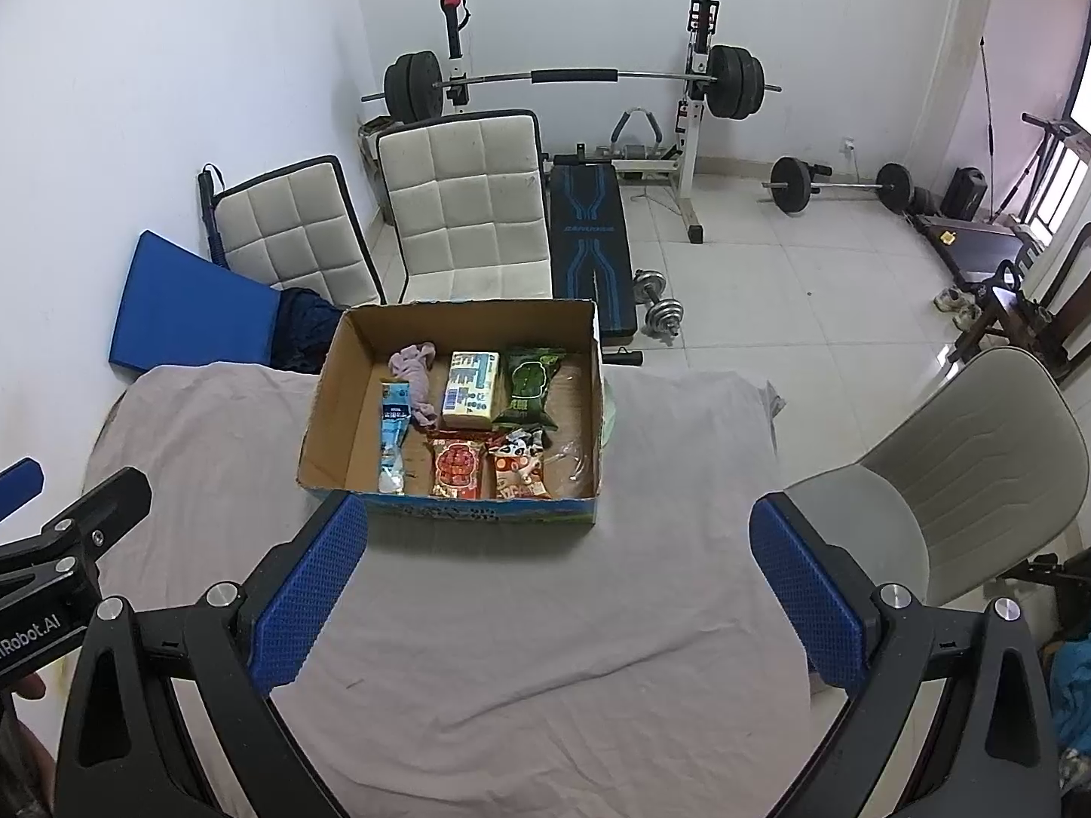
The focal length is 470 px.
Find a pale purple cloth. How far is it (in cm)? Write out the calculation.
Position in the image: (415, 371)
Endpoints: (411, 344), (415, 423)
Span in pixels = sqrt((415 - 411)^2 + (423 - 344)^2) = 79 px
True span: about 10.4 cm
Distance from the camera = focal length * true span / span in pixels = 470 * 10.4 / 79 = 61.9 cm
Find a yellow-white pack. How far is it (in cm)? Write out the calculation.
Position in the image: (472, 390)
Endpoints: (467, 427), (473, 352)
Span in pixels = sqrt((473 - 467)^2 + (427 - 352)^2) = 75 px
True span: about 9.6 cm
Distance from the camera = focal length * true span / span in pixels = 470 * 9.6 / 75 = 60.2 cm
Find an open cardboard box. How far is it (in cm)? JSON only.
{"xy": [331, 412], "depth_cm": 52.9}
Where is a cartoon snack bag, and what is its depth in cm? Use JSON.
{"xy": [519, 465], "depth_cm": 50.9}
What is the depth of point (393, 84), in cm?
143.7
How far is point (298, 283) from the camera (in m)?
1.082
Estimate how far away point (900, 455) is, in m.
0.741
